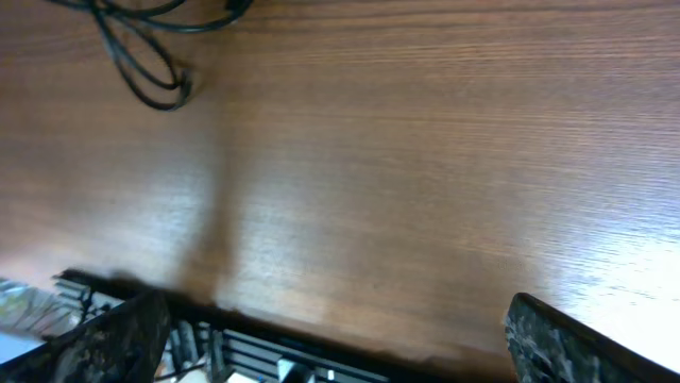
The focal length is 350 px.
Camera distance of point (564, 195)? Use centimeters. 25.1 centimeters from the camera.
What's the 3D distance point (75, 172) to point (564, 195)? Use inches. Somewhere around 22.6 inches.
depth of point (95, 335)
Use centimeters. The camera is 6.8 centimeters from point (95, 335).
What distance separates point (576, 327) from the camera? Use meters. Depth: 0.072 meters.
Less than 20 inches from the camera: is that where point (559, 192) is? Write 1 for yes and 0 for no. 1
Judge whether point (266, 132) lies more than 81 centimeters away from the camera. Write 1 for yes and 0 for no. 0
